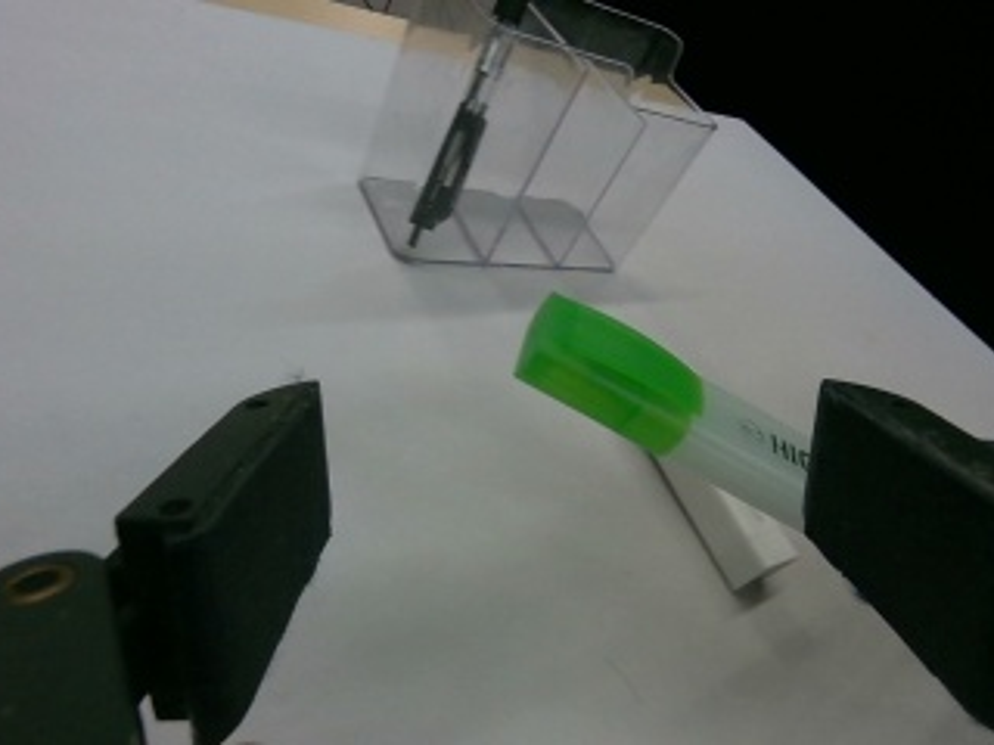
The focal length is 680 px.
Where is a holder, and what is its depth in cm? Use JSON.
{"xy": [542, 131], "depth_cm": 25.3}
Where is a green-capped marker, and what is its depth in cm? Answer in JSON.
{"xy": [591, 361], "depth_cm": 14.2}
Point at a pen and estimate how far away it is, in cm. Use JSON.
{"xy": [455, 159], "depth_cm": 24.8}
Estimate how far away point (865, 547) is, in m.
0.087
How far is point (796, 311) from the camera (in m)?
0.414
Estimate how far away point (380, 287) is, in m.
0.262
